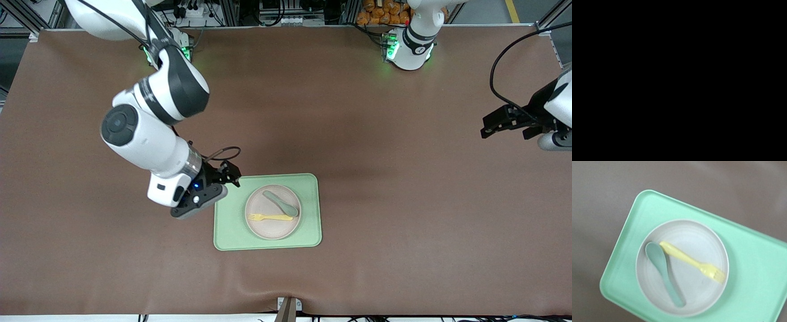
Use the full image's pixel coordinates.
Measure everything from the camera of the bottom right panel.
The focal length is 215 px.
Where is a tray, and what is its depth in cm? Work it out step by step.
Position in the image: (760, 281)
Edge pixels: (617, 242), (778, 315)
Span in pixels = √((778 - 617)² + (315 - 242)²) = 177 px
True span ≈ 37.7 cm
Distance = focal length · true span / span in pixels = 215 · 37.7 / 177 = 45.8 cm
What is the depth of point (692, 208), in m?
0.46
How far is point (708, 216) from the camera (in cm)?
45.3
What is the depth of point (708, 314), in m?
0.44
